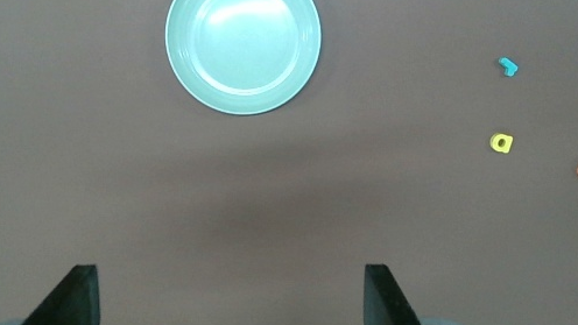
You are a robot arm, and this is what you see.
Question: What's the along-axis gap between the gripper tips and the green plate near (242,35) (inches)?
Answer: 17.0 in.

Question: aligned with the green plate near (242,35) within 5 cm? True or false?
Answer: False.

